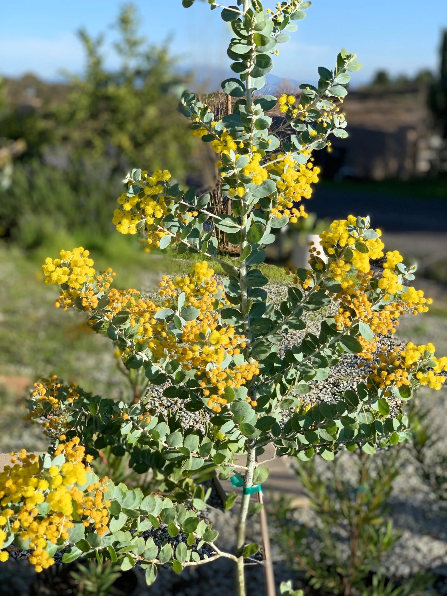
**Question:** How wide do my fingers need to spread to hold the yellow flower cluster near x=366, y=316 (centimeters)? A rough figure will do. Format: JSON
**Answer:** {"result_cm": 7}

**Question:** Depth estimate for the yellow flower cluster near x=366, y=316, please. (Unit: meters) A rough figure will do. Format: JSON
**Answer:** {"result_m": 1.03}

